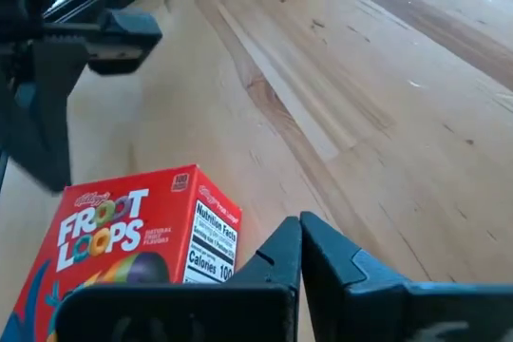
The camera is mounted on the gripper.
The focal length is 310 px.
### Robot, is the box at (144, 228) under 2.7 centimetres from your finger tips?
no

